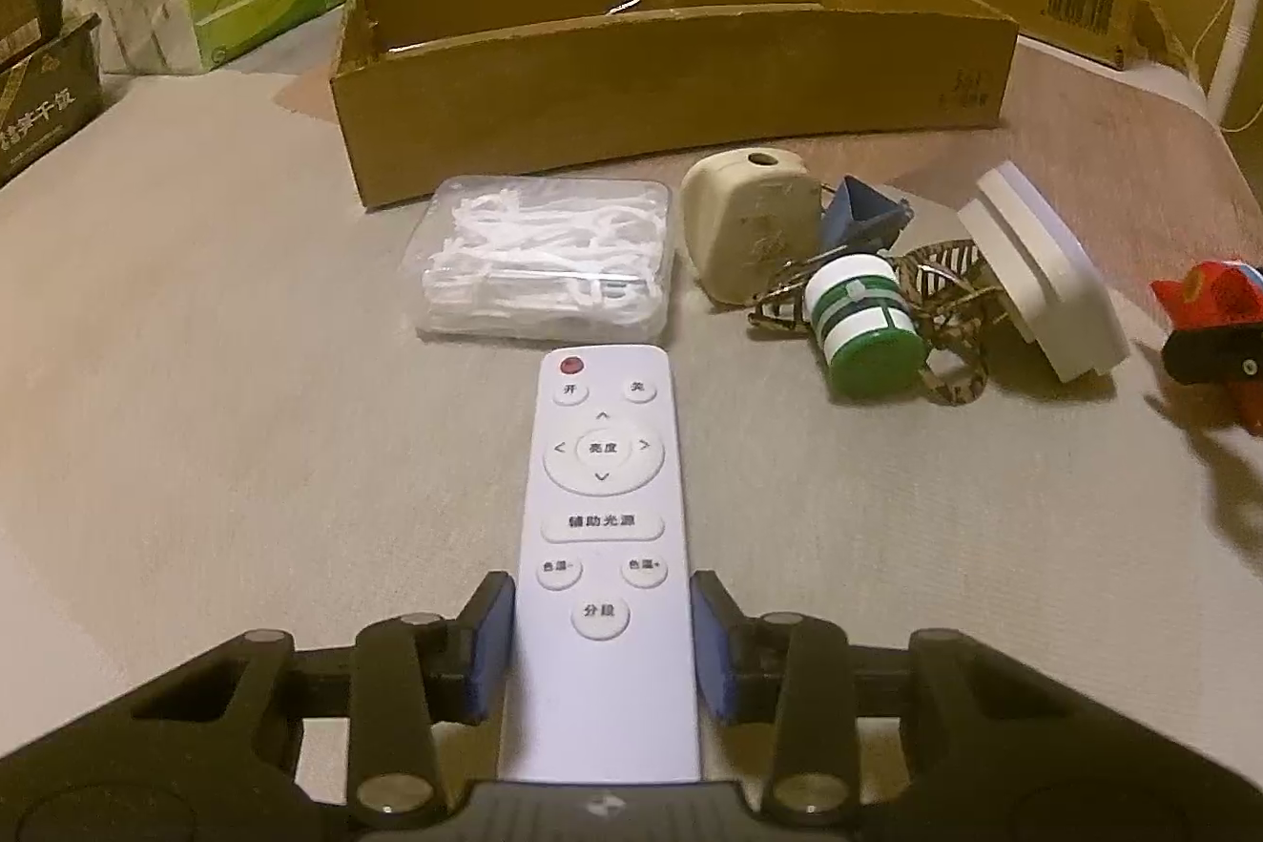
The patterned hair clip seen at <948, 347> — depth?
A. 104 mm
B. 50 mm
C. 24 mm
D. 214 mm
D.
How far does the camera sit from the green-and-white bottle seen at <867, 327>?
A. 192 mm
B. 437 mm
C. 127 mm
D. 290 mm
A.
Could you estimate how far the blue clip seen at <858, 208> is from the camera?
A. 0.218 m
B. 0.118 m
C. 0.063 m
A.
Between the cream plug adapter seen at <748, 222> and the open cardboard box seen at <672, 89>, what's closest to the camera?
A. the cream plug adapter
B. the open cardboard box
A.
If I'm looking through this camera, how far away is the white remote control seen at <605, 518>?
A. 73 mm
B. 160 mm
B.
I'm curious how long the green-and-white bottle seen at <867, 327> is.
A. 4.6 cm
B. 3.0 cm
A.
